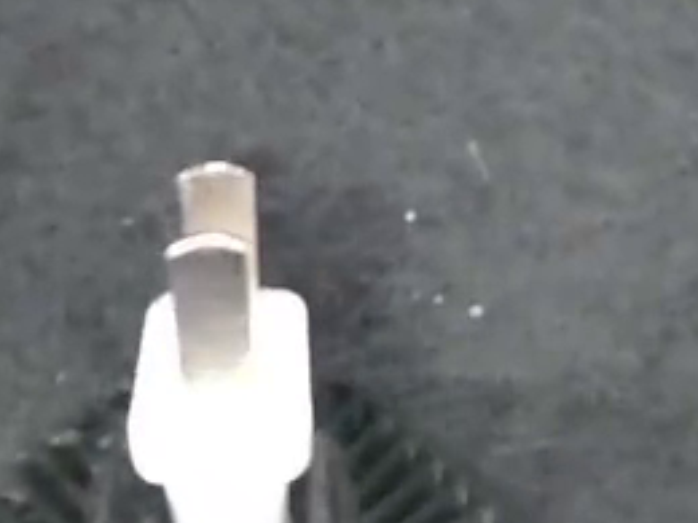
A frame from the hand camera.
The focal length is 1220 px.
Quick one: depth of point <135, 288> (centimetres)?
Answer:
It's about 11.1 cm away.
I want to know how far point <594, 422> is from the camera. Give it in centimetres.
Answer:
Roughly 11.9 cm.
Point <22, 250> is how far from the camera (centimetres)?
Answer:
About 10.9 cm.
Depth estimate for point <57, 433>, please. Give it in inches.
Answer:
Looks like 4.5 in.
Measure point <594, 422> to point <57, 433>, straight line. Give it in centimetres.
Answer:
Approximately 5.1 cm.
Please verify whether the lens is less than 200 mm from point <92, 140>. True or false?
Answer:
true
